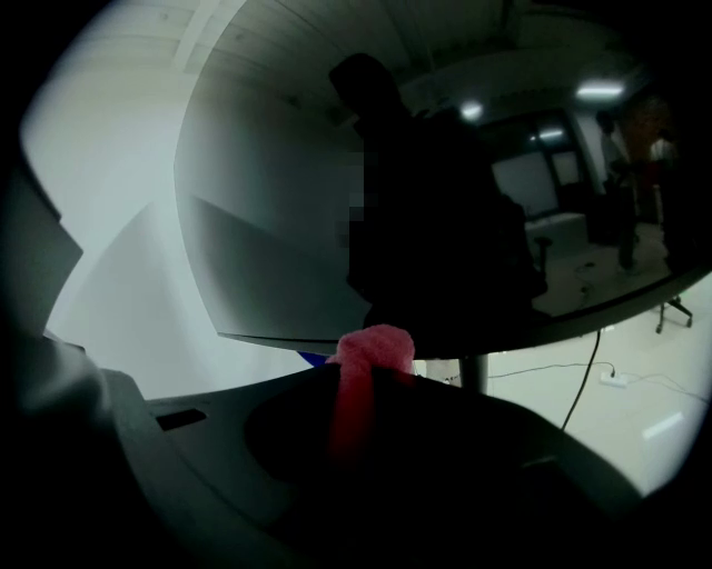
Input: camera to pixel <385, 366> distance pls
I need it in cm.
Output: 10.0 centimetres
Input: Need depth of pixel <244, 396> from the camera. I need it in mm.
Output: 58 millimetres
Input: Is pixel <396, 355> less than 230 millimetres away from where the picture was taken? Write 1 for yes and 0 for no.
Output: 1
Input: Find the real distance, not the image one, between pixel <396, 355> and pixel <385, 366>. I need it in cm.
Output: 1.0 centimetres
